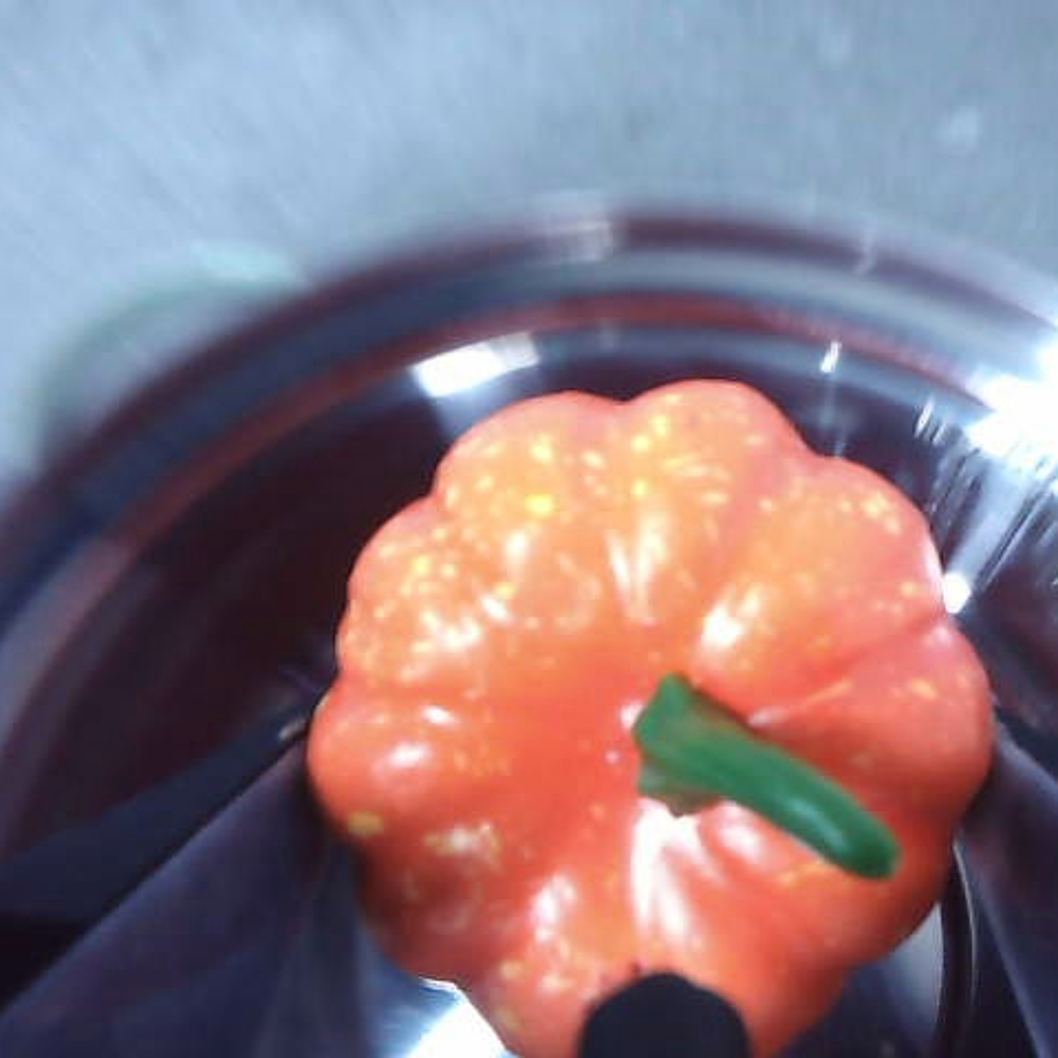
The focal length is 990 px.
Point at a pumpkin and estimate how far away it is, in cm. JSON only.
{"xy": [653, 695], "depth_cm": 9.6}
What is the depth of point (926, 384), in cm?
17.3
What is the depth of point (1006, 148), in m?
0.367
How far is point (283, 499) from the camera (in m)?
0.191
